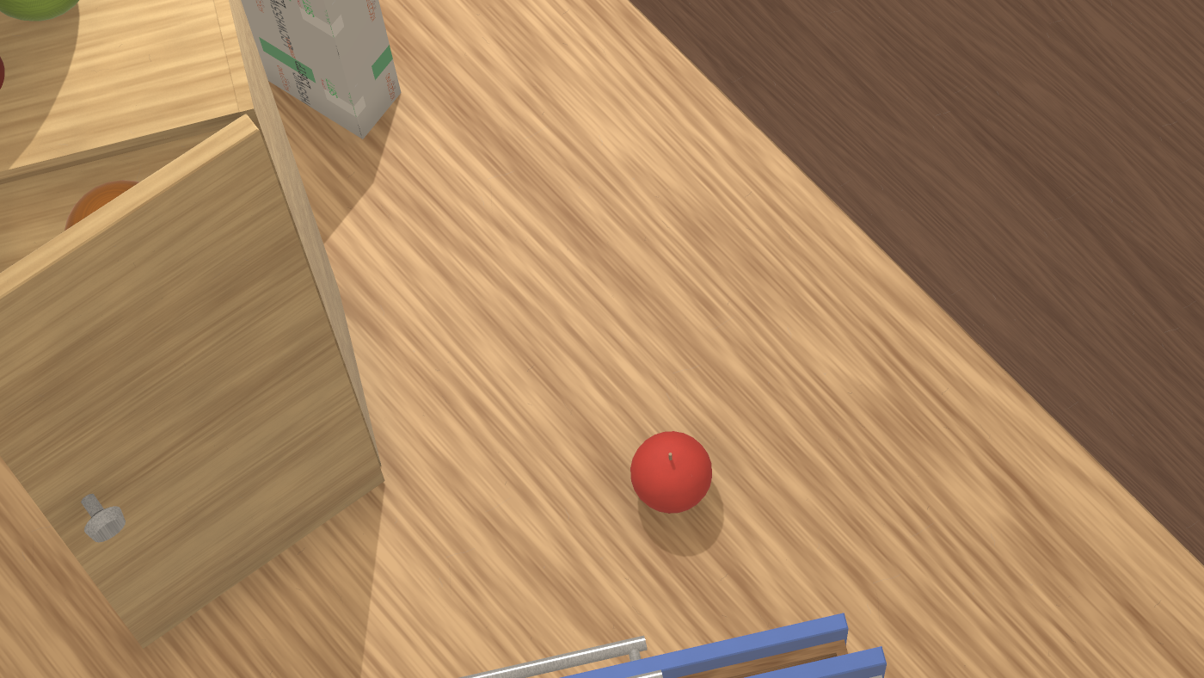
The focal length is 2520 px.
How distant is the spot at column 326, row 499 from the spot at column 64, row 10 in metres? approx. 0.57 meters
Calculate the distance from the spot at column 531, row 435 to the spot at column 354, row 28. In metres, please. approx. 0.35 meters
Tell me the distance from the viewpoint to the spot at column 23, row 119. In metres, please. approx. 1.45 meters
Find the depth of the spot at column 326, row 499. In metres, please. approx. 1.93 meters
